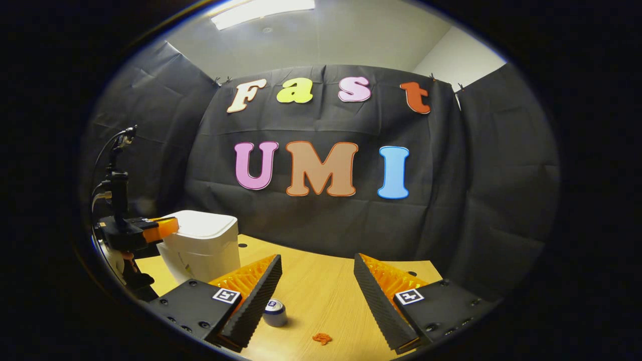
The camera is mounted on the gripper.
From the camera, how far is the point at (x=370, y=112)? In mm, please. ~744 mm
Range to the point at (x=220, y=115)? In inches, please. ~36.4 in
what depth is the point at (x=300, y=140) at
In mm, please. ~801 mm
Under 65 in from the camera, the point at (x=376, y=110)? yes
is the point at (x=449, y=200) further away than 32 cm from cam yes
